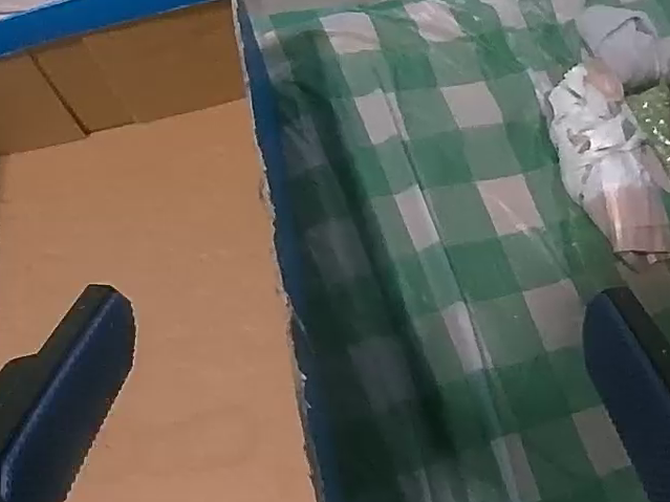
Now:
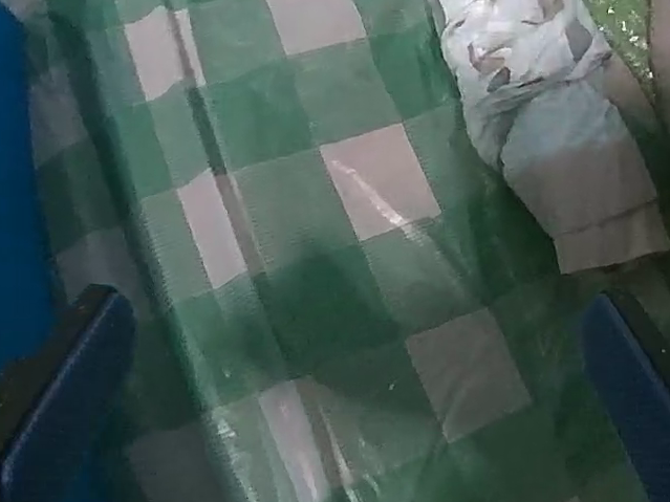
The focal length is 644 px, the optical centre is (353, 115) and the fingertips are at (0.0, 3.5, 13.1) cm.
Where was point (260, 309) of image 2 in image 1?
[446, 262]
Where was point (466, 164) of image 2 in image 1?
[559, 199]
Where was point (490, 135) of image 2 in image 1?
[577, 179]
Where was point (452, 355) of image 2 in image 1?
[549, 303]
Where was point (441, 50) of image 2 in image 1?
[549, 133]
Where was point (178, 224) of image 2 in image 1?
[395, 214]
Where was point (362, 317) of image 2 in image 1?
[500, 275]
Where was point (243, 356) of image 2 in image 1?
[434, 289]
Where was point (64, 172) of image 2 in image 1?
[313, 181]
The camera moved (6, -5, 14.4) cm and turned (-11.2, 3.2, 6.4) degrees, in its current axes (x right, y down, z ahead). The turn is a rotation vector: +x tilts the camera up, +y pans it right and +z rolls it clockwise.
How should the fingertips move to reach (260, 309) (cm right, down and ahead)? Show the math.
Same point in image 1: (446, 262)
Lens distortion: small
Corrected for the turn = (446, 262) rotated by (11.2, -3.2, -6.4) degrees = (416, 124)
Shift in y = 124 - 309 = -185 px
Pixels from centre = 124 - 115 = 9 px
Depth = (focal length * move down - pixels from centre * move ahead) / shift = (644 * (-5) - 9 * 14.4) / (-185) = (-3220 - 129.6) / (-185) = -3349.6 / (-185) = 18.1 cm
Right of the camera ≈ -2.7 cm
Down from the camera ≈ 5.7 cm
From the fingertips = (right, down, depth) - fingertips = (-2.7, 5.7, 18.1) - (0.0, 3.5, 13.1) = (-2.7, 2.2, 5.0) cm
Would closing now pinch that exact spot? no
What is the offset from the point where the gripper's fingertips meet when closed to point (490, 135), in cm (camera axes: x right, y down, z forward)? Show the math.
Same point in image 1: (577, 179)
Lens distortion: small
Corrected for the turn = (577, 179) rotated by (11.2, -3.2, -6.4) degrees = (537, 30)
Shift in y = 30 - 135 = -105 px
Pixels from centre = 30 - 115 = -85 px
Depth = (focal length * move down - pixels from centre * move ahead) / shift = (644 * (-5) - (-85) * 14.4) / (-105) = (-3220 - (-1224)) / (-105) = -1996 / (-105) = 19.0 cm
Right of the camera = (x - centre x) * depth / focal length = (490 - 353) * 19.0 / 644 = 4.0 cm
Down from the camera = (y - centre y) * depth / focal length = (135 - 115) * 19.0 / 644 = 0.6 cm
From the fingertips = (right, down, depth) - fingertips = (4.0, 0.6, 19.0) - (0.0, 3.5, 13.1) = (4.0, -2.9, 5.9) cm
Would closing now pinch that exact spot? no
